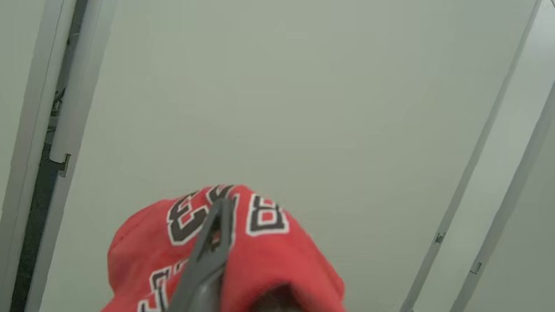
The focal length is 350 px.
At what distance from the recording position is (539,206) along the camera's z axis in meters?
0.855

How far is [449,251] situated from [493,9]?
0.627m

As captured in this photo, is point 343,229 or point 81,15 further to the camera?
point 343,229

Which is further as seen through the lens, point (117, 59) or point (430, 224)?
point (430, 224)

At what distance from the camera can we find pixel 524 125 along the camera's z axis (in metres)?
0.932

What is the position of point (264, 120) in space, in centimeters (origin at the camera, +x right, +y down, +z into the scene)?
(-2.5, -5.9, 59.7)

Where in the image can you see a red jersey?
(143, 271)

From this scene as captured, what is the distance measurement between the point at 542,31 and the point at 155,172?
1053mm

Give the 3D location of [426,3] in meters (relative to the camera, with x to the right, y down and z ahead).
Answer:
(0.294, -0.302, 0.747)

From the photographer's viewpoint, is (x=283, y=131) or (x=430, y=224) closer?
(x=283, y=131)

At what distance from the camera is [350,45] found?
66.1 cm

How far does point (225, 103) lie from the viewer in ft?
1.794

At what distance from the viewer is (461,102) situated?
0.922 meters

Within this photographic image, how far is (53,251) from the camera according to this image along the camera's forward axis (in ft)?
1.469

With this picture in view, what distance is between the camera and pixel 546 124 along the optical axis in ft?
2.926

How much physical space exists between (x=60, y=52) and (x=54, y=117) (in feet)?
0.268

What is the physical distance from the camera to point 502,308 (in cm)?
85.7

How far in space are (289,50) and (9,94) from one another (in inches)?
16.04
